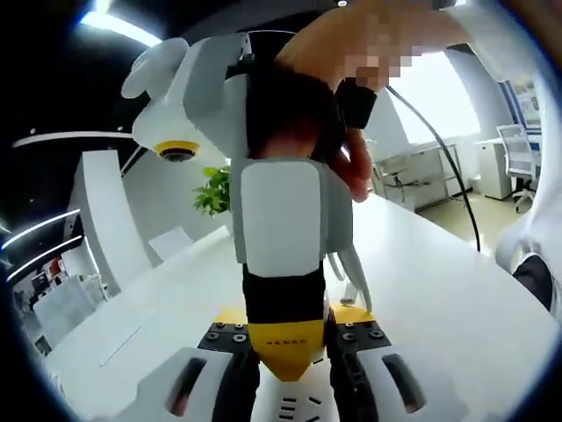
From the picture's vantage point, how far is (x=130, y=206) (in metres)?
2.598

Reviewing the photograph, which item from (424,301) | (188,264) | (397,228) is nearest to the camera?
(424,301)

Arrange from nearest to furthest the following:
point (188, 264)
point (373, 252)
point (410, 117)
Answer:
1. point (373, 252)
2. point (188, 264)
3. point (410, 117)

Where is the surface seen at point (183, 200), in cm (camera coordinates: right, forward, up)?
(-160.4, 247.9, 28.7)

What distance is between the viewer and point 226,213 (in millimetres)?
849

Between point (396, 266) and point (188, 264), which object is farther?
point (188, 264)

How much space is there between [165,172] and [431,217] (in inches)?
149.04

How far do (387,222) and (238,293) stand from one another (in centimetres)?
30.4

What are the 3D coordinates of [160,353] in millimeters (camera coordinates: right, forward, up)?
(-173, 152, -178)

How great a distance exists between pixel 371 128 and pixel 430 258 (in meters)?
2.259

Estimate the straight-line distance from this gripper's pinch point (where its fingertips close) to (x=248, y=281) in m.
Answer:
0.069

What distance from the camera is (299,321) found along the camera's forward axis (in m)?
0.066

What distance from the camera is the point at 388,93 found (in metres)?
1.763

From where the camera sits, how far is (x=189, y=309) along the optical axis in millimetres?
268

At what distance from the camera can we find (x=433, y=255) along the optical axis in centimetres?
17.4

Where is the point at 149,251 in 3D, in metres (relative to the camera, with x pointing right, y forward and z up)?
(-2.224, 2.303, -0.506)

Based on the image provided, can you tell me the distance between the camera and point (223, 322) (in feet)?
0.268

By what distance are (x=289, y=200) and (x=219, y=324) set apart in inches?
2.79

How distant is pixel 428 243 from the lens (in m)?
0.201

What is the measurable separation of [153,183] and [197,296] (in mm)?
3149

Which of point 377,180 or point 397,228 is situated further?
point 377,180

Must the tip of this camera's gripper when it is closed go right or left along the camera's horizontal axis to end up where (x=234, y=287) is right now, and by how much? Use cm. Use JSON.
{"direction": "left", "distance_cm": 9.7}

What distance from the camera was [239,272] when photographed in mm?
373

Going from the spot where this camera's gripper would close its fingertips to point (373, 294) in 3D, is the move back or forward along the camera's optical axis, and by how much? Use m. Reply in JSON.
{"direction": "forward", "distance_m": 0.045}

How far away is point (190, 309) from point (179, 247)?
1233mm

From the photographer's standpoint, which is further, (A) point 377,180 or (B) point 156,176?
(B) point 156,176

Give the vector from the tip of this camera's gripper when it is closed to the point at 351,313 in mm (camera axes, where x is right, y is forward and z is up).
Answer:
(36, -36, 0)
